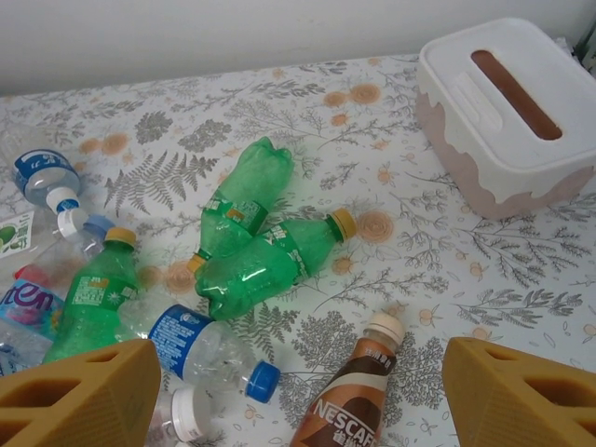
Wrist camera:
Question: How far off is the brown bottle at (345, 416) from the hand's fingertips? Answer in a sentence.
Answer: The brown bottle at (345, 416) lies roughly 19.9 cm from the fingertips.

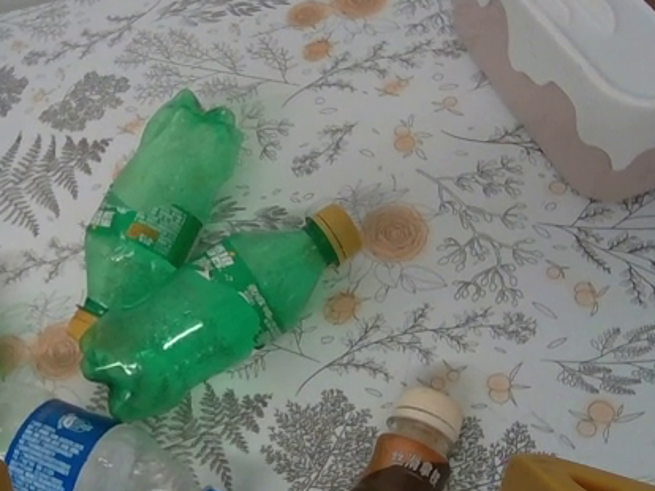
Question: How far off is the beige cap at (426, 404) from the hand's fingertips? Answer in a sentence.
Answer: The beige cap at (426, 404) lies roughly 21.6 cm from the fingertips.

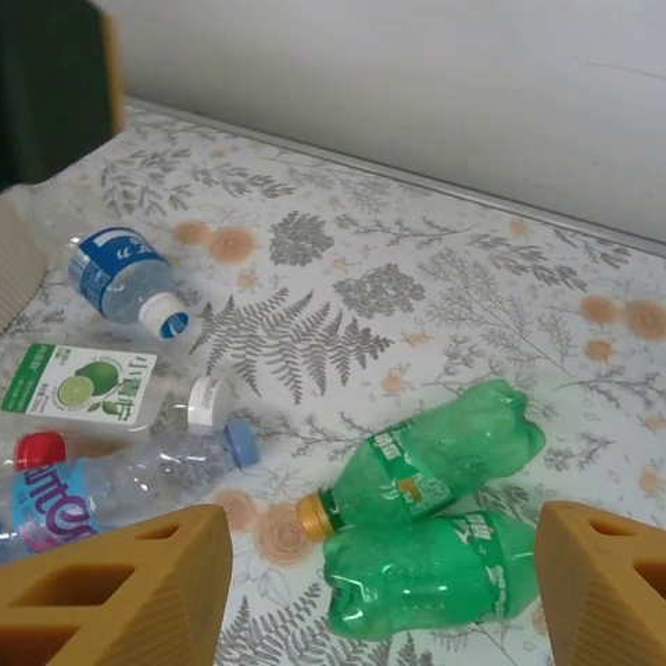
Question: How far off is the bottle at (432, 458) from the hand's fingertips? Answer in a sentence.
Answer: The bottle at (432, 458) lies roughly 24.2 cm from the fingertips.

